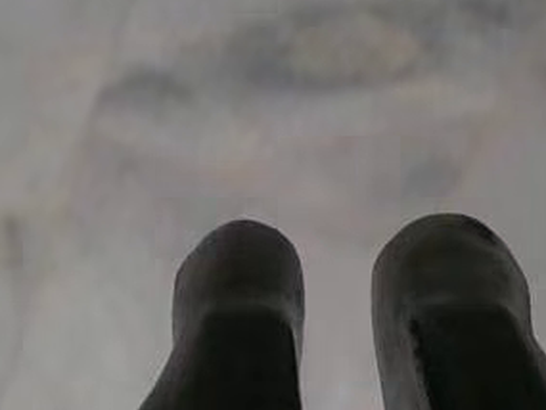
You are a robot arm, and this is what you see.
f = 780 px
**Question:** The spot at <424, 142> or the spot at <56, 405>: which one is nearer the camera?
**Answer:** The spot at <424, 142>.

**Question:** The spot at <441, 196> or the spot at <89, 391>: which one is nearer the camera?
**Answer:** The spot at <441, 196>.

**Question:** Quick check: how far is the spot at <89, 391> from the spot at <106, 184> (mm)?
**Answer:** 186 mm.

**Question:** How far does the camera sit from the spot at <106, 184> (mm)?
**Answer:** 687 mm.

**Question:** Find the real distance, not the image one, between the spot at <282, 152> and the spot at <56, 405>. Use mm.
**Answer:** 314 mm.

